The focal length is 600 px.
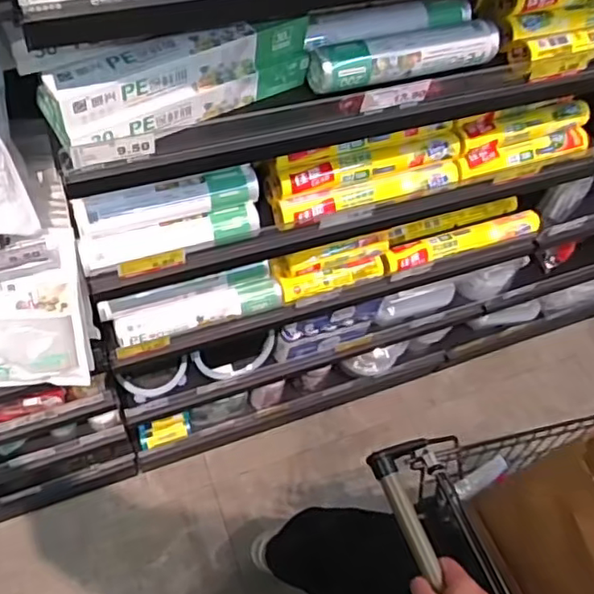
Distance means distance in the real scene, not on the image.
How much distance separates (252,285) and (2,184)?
49.8cm

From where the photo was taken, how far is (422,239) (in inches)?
48.59

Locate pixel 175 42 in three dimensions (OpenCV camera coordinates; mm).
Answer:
(-134, -278, 630)

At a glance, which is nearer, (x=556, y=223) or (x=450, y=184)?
(x=450, y=184)

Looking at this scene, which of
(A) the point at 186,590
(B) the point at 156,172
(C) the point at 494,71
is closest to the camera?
(B) the point at 156,172

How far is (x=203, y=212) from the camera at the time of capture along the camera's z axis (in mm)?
834

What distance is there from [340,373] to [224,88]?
106.8cm

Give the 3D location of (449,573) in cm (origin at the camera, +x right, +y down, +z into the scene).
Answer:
(18.1, 33.1, 77.9)

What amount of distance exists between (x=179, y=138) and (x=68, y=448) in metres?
0.842

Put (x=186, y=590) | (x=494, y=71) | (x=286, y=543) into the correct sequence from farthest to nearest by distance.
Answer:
(x=186, y=590) > (x=286, y=543) > (x=494, y=71)

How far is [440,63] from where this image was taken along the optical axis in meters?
0.771

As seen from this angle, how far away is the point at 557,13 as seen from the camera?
2.758 ft

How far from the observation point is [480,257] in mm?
1298

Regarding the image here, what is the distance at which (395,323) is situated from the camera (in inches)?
58.35

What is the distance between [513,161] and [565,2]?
254 millimetres

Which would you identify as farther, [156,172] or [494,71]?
[494,71]

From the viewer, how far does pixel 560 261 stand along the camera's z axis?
5.338ft

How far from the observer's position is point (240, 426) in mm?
1613

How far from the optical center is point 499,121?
3.212 feet

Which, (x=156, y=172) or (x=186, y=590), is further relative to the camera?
(x=186, y=590)

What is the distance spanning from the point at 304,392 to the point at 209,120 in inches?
40.39

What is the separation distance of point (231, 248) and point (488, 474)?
0.622 meters

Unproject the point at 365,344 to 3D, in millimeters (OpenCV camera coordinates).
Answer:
(158, 109, 1488)
